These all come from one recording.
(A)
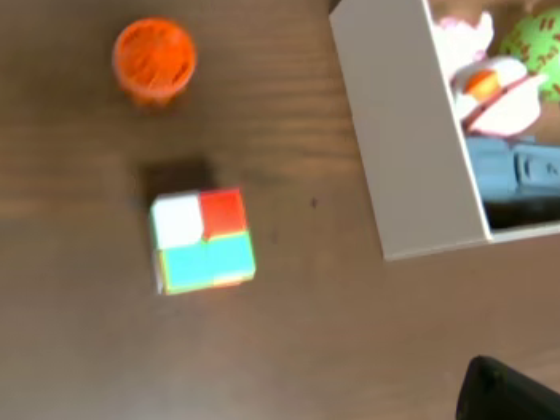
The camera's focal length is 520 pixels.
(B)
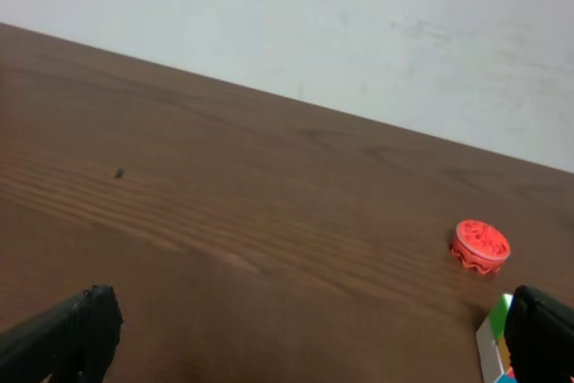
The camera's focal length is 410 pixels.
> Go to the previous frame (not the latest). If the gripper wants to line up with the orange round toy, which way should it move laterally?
left
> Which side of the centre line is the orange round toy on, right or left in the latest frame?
right
